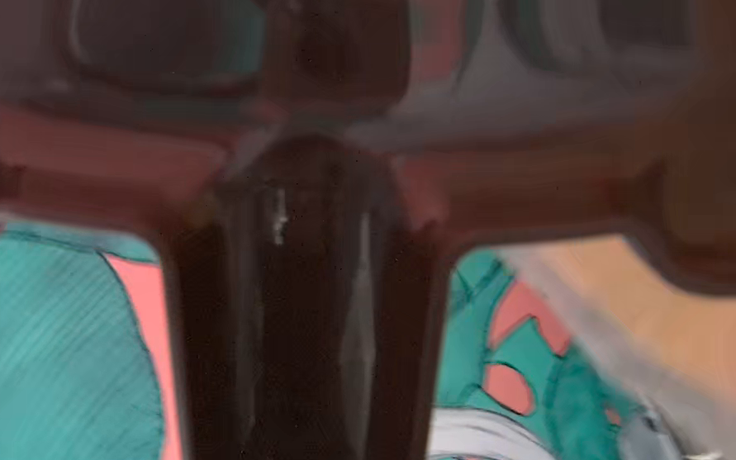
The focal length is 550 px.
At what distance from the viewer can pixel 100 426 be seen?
1.165ft

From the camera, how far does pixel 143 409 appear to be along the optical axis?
1.208ft

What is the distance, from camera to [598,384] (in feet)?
1.595

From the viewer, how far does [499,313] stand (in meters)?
0.481

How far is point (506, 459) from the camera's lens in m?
0.435

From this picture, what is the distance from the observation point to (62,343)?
36.9 centimetres

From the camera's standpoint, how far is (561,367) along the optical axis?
0.481 metres

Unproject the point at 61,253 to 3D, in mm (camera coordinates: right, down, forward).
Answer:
(-230, 16, 394)

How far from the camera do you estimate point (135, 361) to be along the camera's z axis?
380 mm

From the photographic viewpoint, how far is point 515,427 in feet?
1.467
